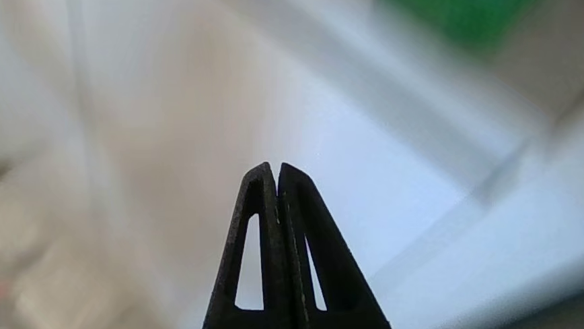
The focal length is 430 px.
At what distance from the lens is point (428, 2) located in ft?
0.85

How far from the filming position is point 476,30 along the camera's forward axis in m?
0.25

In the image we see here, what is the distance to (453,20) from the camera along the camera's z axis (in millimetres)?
256

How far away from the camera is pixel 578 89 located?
0.794ft

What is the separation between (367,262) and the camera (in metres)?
0.41

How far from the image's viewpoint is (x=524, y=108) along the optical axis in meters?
0.25

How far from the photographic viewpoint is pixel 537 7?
270 mm

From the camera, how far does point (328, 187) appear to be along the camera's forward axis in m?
0.38
